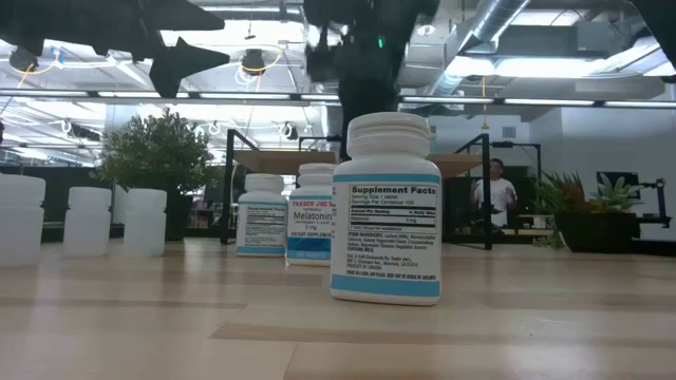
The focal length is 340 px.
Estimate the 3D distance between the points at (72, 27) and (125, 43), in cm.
5.2
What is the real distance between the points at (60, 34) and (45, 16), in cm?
1.9
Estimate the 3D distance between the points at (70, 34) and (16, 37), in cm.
4.9
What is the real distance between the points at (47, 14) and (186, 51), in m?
0.137
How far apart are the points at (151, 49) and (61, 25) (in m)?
0.086
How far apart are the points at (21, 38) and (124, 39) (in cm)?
9.9
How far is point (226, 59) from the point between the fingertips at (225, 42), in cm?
2.5
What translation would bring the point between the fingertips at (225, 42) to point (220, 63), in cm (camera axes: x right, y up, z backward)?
-1.4, -1.8, -2.1
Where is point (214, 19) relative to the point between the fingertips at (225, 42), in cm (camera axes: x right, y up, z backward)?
-0.2, 1.4, 3.0
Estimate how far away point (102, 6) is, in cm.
37.0
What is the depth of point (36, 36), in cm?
38.3
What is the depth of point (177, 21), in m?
0.366
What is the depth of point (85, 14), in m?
0.367
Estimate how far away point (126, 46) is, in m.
0.392
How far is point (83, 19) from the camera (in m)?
0.364
